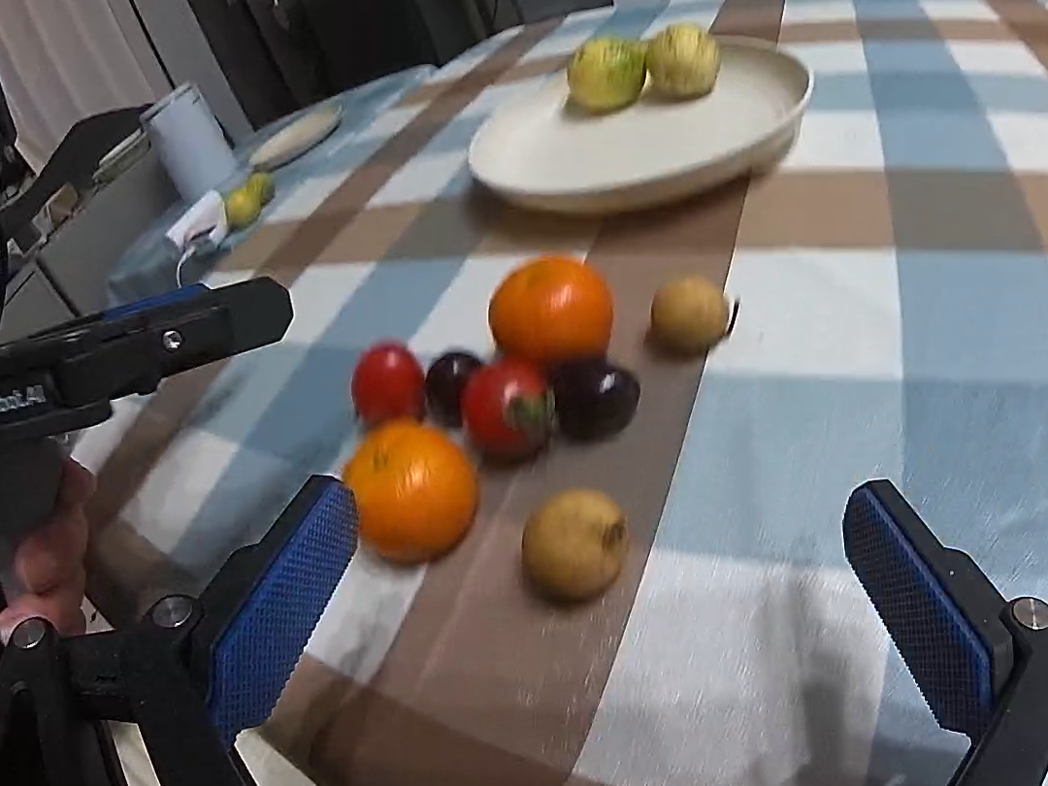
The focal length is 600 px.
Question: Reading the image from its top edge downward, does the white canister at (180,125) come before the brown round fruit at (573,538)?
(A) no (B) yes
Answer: B

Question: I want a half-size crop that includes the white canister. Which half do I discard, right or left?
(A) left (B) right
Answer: B

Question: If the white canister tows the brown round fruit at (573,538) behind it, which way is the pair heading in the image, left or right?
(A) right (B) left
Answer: B

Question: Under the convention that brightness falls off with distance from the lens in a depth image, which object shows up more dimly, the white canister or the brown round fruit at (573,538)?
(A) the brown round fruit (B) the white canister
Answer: B

